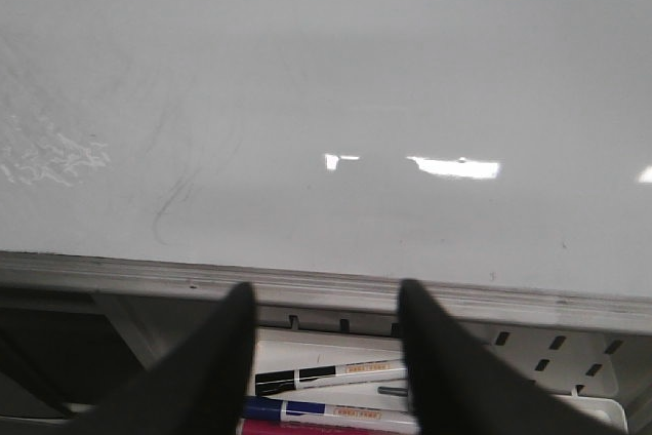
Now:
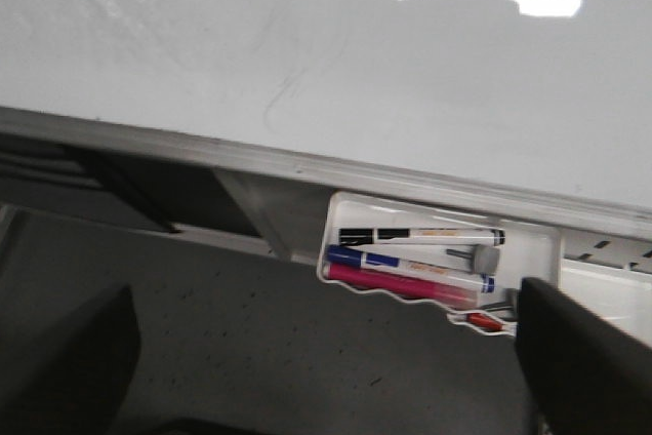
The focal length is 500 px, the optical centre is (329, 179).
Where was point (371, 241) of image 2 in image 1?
[293, 386]
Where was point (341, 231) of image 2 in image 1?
[258, 377]
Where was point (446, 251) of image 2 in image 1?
[378, 390]
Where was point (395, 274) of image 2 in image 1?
[321, 424]
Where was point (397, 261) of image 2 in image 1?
[323, 407]
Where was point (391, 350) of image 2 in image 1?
out of view
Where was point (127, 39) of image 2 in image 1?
[4, 153]
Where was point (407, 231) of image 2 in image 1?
[332, 369]
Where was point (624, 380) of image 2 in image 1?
on the gripper
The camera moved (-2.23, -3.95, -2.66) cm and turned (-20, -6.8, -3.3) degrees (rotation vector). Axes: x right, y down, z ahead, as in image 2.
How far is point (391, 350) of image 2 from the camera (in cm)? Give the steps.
In image 1: out of view, so can't triangulate
Estimated depth ~ 105.2 cm
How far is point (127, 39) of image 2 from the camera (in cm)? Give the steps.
In image 1: (4, 153)
Lens distortion: small
With the camera's turn undone = (4, 153) rotated by (20, 6.8, 3.3) degrees = (66, -43)
Parallax in y = -43 - 39 = -82 px
Pixels from centre = -43 - 179 = -222 px
Depth = (focal length * move down - pixels from centre * move ahead) / parallax = (500 * (-3.95) - (-222) * (-2.66)) / (-82) = (-1975 - 590.52) / (-82) = -2565.52 / (-82) = 31.3 cm
